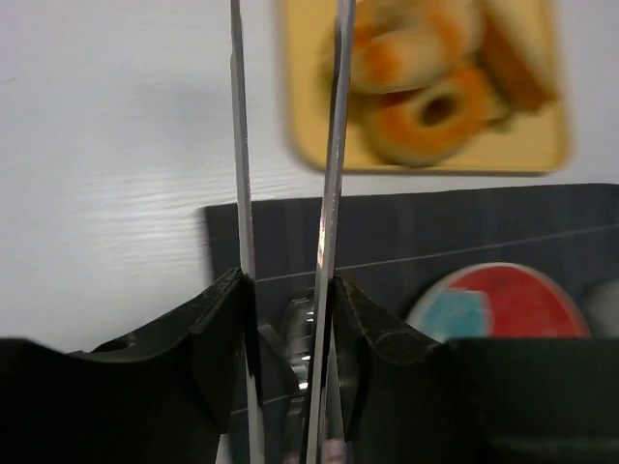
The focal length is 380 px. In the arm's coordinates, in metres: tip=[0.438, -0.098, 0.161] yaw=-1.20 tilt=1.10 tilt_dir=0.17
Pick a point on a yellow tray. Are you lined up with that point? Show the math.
Yellow tray: at (534, 145)
Spot straight below the gripper: (226, 290)
Error right in the picture ≈ 0.324 m
Error up in the picture ≈ 0.160 m
Picture right, in the arm's axes = (cos(yaw), sin(yaw)) = (cos(-1.20), sin(-1.20)) = (0.362, -0.932)
Picture up, in the arm's axes = (-sin(yaw), cos(yaw)) = (0.932, 0.362)
Move = error right × picture right + error up × picture up = 0.324 × (0.362, -0.932) + 0.160 × (0.932, 0.362) = (0.266, -0.244) m
New position = tip + move = (0.438, -0.098) + (0.266, -0.244) = (0.704, -0.342) m
Length of the move = √(0.266² + (-0.244)²) = 0.361 m
Lined up (within 0.02 m)? 0.361 ≥ 0.02, so no
